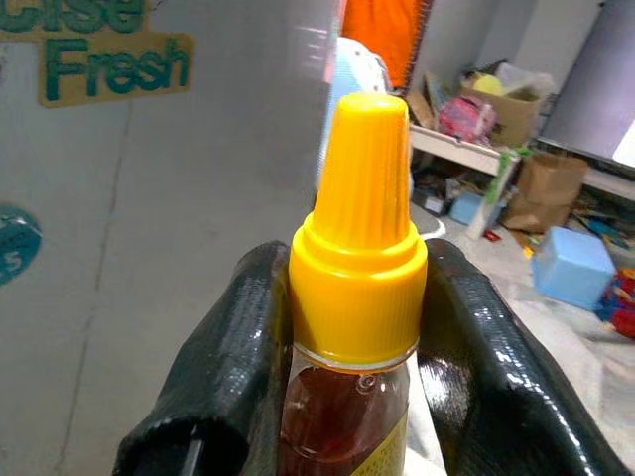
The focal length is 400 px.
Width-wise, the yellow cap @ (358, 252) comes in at one inch.
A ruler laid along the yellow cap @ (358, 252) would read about two inches.
